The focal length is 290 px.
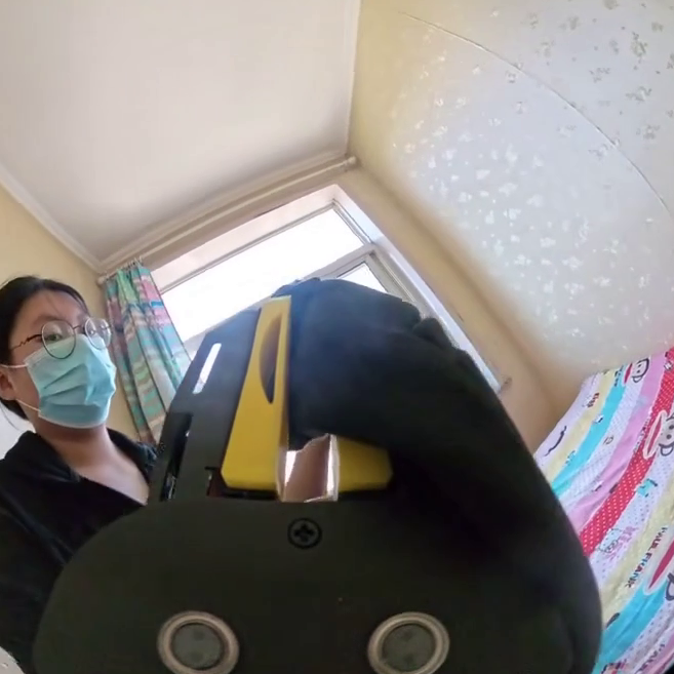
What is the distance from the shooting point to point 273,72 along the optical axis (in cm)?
118.5

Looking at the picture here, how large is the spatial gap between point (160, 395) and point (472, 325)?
1833 millimetres

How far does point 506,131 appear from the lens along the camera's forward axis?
100.3cm

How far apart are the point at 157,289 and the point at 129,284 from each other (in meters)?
0.192

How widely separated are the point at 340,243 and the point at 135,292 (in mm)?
1492

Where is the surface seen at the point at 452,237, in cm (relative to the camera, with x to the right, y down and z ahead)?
(77.2, -62.9, 172.2)

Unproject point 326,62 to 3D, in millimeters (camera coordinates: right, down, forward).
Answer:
(-9, -1741, 1292)

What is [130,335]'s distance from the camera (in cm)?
136.5

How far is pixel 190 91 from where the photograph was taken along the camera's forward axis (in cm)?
101.7

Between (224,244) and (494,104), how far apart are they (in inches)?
74.23

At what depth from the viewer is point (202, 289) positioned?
6.190ft

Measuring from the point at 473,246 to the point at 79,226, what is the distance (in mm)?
2483

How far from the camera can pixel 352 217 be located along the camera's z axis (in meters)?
2.099

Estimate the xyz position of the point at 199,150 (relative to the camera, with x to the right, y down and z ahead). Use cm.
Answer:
(-82.3, -113.7, 137.1)

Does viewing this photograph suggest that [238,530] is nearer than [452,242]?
Yes

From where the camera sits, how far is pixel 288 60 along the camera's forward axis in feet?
3.808

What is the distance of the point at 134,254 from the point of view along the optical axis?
1.579 meters

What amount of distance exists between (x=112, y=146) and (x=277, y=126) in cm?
106.9

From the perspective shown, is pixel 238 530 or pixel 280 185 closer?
pixel 238 530

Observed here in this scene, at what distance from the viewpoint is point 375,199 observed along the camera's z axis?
6.460 feet

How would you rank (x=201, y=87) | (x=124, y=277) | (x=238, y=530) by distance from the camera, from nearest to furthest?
(x=238, y=530) → (x=201, y=87) → (x=124, y=277)

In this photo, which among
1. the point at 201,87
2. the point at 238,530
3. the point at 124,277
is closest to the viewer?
the point at 238,530

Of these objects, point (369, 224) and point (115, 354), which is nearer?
point (115, 354)
